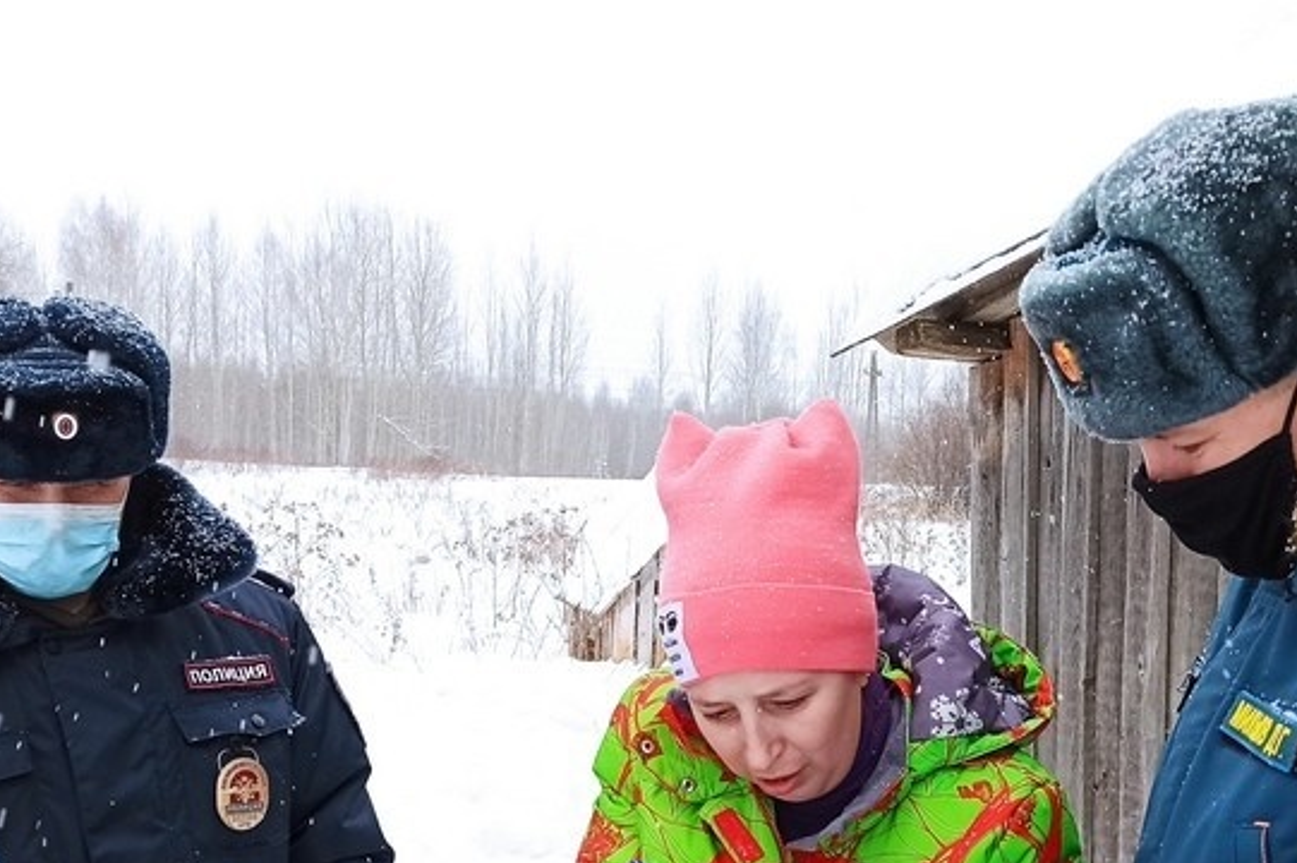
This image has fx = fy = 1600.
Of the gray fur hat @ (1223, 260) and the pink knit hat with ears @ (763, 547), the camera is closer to the gray fur hat.
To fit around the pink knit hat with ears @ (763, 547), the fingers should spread 224 mm.
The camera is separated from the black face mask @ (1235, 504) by 1179 mm.
